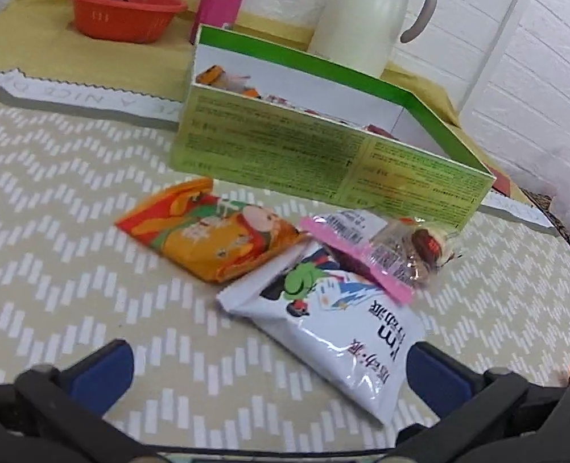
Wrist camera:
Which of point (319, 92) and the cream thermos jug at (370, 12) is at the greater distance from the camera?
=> Looks like the cream thermos jug at (370, 12).
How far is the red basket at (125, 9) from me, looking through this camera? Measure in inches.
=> It's about 18.3 in away.
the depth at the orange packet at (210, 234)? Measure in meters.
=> Roughly 0.234 m.
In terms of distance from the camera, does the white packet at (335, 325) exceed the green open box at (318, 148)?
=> nope
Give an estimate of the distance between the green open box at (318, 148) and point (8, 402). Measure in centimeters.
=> approx 27.2 cm
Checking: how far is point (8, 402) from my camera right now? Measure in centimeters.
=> 7.4 cm, roughly.
